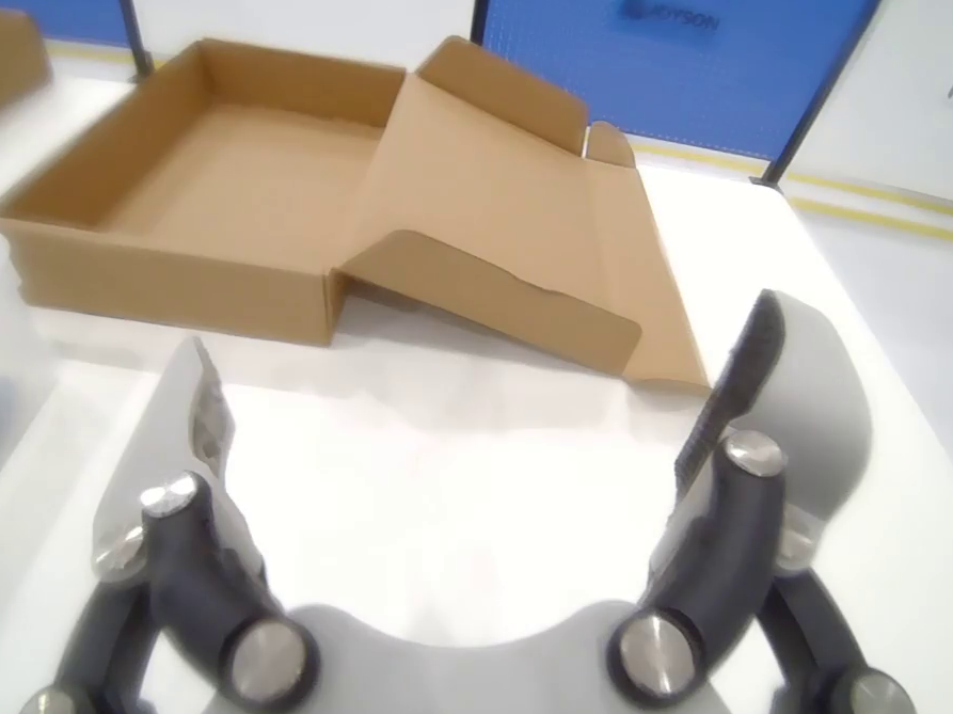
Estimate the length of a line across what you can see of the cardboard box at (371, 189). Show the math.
Physical size ≈ 48.8 cm
Edge pixels: (68, 152), (653, 224)
Size in the image = sqrt((653 - 68)^2 + (224 - 152)^2) = 589 px
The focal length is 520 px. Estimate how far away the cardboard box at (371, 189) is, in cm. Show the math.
Depth = focal length * physical size / size in the image = 520 * 48.8 / 589 = 43.1 cm
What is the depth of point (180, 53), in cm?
48.4
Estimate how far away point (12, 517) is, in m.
0.245
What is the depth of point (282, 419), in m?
0.302
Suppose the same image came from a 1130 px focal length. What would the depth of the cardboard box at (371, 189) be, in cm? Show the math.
Depth = focal length * physical size / size in the image = 1130 * 48.8 / 589 = 93.6 cm
